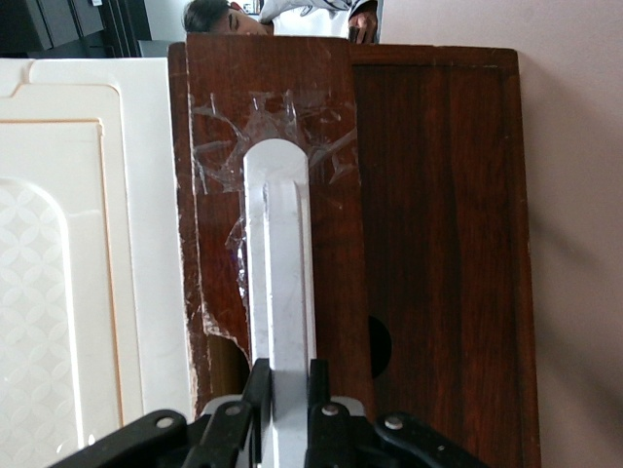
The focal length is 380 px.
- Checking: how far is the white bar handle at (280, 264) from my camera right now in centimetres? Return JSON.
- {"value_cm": 15}
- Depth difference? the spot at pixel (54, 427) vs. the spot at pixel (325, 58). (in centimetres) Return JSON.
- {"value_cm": 3}
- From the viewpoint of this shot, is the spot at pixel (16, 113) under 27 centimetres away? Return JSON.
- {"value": true}
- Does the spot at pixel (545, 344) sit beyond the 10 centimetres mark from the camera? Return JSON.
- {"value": true}
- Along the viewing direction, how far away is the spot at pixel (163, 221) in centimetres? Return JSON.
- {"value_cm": 21}
